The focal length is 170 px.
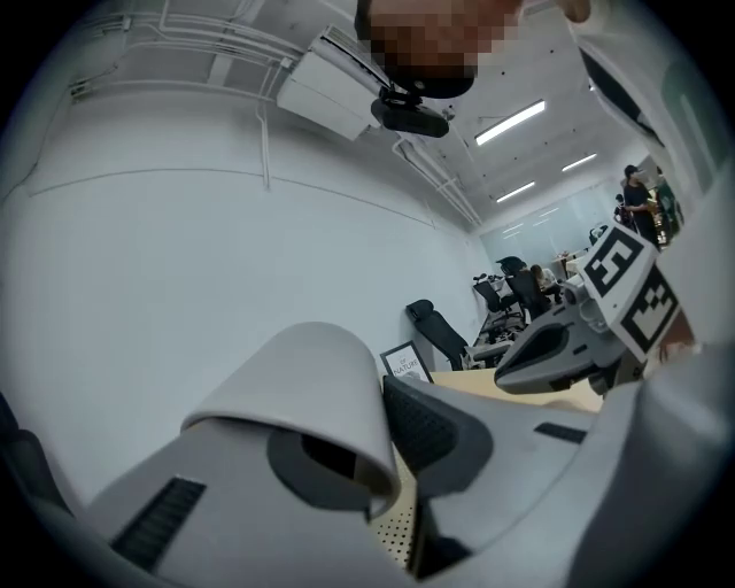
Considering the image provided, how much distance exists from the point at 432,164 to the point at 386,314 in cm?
225.9

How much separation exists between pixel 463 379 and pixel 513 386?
1.802ft

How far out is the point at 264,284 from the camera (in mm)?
773

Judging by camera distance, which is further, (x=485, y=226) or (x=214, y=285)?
(x=485, y=226)

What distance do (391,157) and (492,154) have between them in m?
2.814

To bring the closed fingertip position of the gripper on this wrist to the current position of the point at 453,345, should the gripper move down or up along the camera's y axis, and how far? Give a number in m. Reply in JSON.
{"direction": "down", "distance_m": 0.367}

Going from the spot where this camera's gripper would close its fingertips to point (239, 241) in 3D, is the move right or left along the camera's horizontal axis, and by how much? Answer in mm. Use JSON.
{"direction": "left", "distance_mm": 663}

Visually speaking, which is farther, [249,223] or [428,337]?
[428,337]

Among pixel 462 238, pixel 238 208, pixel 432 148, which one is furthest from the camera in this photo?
pixel 462 238

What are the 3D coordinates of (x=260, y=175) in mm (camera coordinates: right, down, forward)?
(-716, -775, 885)

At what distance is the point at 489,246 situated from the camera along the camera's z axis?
5234mm

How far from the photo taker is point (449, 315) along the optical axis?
212.6cm

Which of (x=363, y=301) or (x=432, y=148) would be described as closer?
(x=363, y=301)

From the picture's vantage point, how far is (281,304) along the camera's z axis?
0.807 m

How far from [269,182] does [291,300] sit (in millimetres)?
795

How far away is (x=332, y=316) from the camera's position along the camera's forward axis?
3.233ft

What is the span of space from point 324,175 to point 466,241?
4530 mm

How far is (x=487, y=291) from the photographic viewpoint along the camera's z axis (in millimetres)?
3075

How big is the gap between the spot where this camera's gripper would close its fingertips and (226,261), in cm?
90.5

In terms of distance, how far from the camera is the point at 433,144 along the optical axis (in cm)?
260.8

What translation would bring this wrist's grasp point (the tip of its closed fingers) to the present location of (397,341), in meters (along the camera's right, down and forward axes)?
(0.206, 0.317, 1.197)

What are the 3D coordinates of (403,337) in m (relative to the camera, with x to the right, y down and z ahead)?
(0.271, 0.350, 1.369)

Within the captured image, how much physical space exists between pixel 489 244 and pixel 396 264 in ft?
18.121

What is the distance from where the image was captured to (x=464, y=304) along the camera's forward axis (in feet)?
8.833

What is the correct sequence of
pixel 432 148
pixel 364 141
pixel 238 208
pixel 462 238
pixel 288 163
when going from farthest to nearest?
pixel 462 238 → pixel 432 148 → pixel 364 141 → pixel 288 163 → pixel 238 208

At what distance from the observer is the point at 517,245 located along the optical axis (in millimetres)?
4557

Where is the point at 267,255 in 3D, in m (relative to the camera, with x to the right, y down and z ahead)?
(-0.538, -0.201, 0.815)
